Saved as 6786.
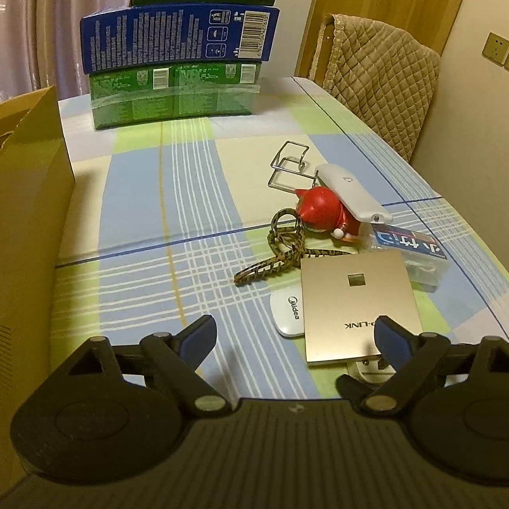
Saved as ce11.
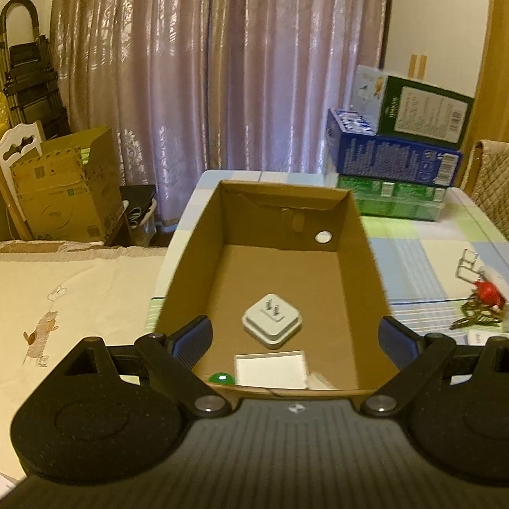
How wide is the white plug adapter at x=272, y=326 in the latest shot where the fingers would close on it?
The white plug adapter at x=272, y=326 in the latest shot: about 6.5 cm.

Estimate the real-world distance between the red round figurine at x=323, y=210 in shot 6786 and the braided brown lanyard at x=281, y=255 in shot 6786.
Roughly 6.4 cm in a straight line.

